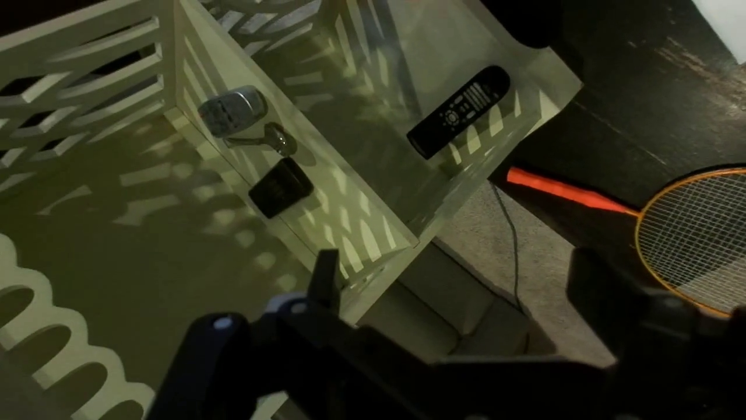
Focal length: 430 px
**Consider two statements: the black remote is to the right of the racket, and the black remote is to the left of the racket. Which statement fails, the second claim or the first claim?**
The first claim

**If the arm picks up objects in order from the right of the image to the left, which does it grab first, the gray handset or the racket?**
The racket

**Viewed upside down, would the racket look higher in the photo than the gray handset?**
Yes

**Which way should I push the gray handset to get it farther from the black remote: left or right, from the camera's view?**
Left

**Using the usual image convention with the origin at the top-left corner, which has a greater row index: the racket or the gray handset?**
The racket

